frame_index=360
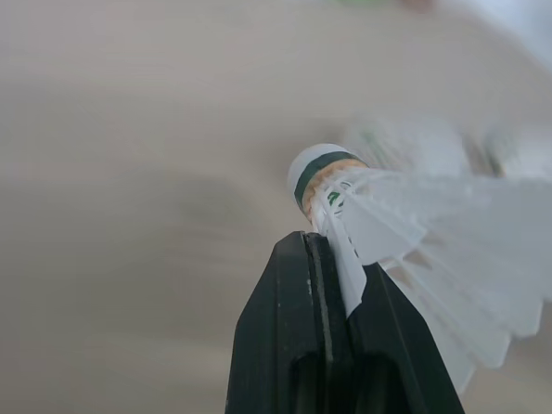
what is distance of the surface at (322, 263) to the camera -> 7.3 centimetres
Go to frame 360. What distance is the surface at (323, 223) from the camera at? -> 9.1 centimetres
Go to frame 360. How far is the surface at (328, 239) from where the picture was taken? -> 8.2 centimetres
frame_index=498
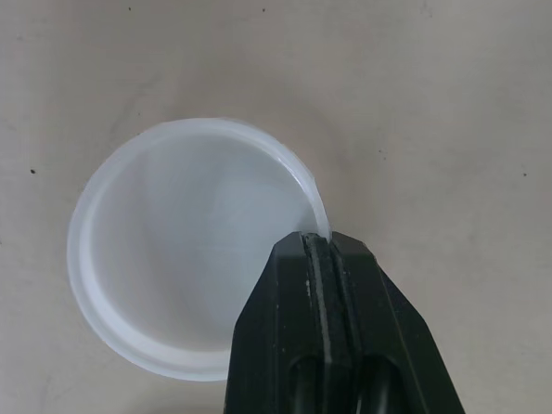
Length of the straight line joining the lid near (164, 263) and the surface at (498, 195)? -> 9.8 centimetres
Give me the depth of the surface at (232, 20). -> 9.9 centimetres
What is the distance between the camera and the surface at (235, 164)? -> 9.9 centimetres
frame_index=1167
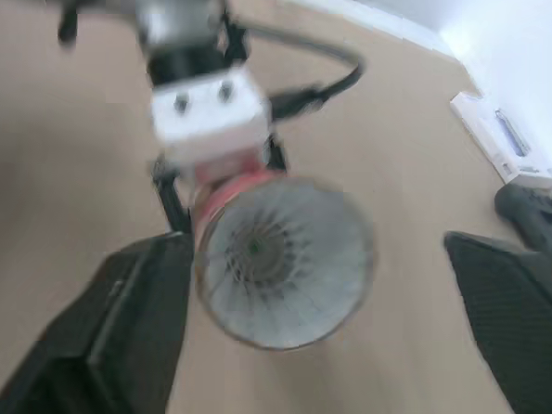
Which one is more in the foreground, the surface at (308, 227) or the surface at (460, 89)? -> the surface at (308, 227)
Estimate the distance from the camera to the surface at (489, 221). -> 48.2 centimetres
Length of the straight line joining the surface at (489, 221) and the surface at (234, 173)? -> 43.7 centimetres
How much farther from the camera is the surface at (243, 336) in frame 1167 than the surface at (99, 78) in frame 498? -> 3.2 centimetres
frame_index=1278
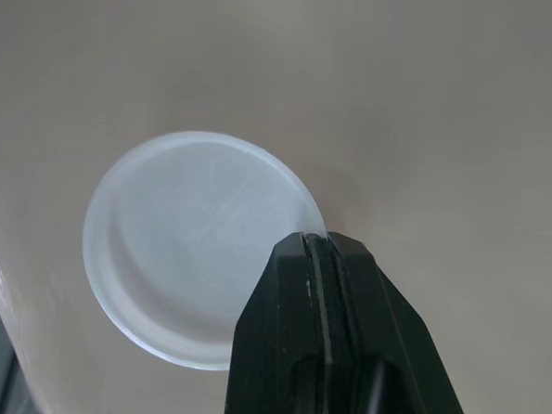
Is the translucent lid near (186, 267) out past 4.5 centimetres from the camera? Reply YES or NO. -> YES
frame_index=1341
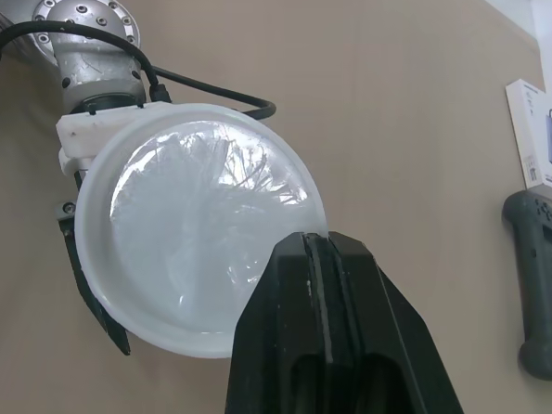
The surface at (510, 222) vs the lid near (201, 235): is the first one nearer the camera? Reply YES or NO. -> NO
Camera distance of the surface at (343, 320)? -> 6.3 centimetres
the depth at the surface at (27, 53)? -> 25.8 centimetres
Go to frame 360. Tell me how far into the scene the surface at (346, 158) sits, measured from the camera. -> 11.4 centimetres
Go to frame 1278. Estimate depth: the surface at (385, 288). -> 6.7 centimetres
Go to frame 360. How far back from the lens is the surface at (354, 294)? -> 6.6 centimetres
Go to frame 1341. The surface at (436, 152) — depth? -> 44.9 centimetres
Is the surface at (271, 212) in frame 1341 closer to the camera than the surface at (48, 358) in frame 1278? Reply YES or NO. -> YES
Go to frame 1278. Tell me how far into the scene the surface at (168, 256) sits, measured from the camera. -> 10.6 centimetres
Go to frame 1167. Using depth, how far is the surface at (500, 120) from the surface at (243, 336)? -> 71.4 centimetres
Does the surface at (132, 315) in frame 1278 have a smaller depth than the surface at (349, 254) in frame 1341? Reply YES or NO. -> NO
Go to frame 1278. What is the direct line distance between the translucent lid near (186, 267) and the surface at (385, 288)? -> 6.1 centimetres
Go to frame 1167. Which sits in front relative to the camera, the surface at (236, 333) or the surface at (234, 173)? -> the surface at (236, 333)
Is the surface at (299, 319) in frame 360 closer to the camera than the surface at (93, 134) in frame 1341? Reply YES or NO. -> YES
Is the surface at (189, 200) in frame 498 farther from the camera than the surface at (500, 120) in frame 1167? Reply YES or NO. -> NO
